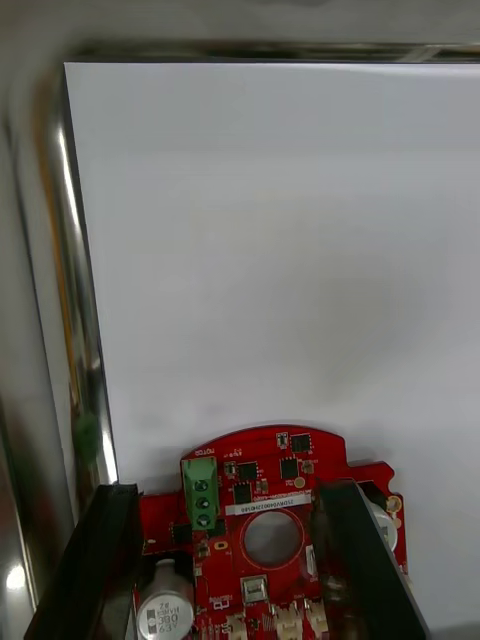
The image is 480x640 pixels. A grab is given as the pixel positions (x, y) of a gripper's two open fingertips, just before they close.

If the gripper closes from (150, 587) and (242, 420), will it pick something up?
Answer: No

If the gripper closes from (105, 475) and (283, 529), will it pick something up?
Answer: Yes

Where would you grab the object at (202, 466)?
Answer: [[149, 492], [252, 484]]

